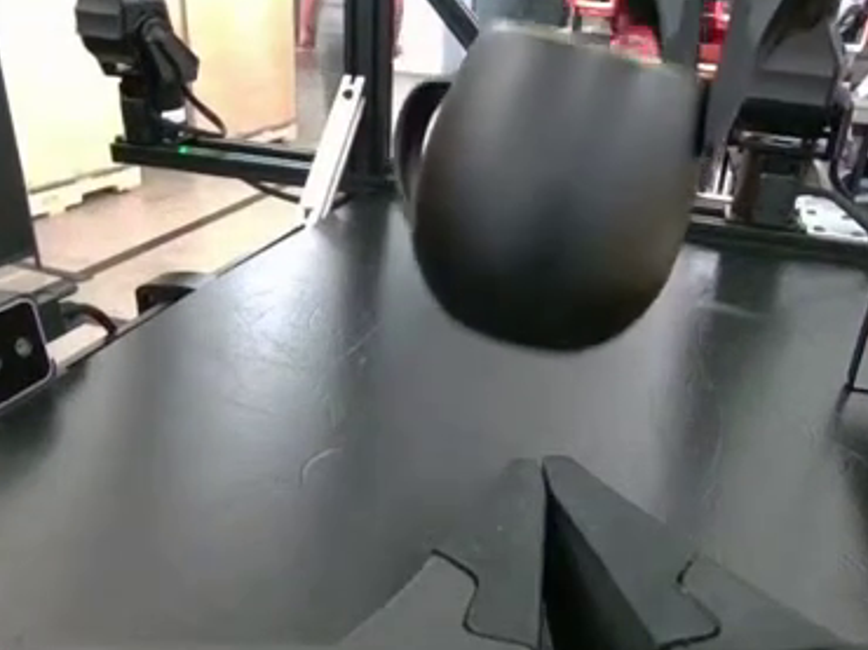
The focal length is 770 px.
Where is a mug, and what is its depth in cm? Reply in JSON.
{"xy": [545, 181], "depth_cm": 23.1}
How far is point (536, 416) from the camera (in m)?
0.371
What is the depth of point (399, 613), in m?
0.064
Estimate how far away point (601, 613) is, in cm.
7.1
